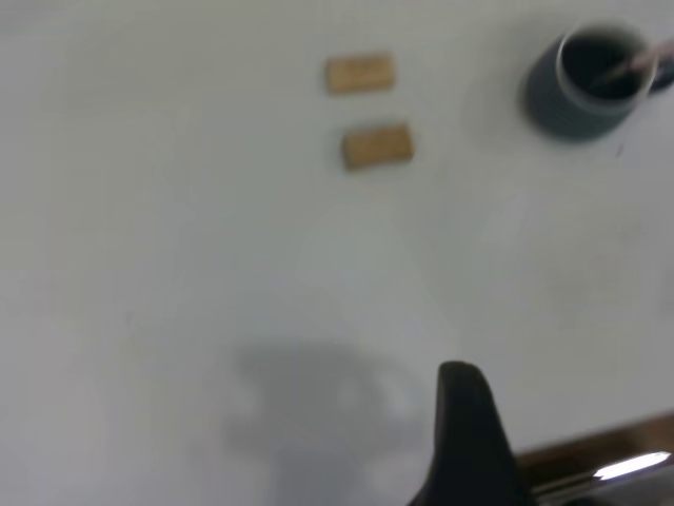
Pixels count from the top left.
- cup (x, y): (579, 90)
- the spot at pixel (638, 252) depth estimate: 59 centimetres
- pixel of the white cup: not in frame
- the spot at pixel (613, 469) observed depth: 56 centimetres
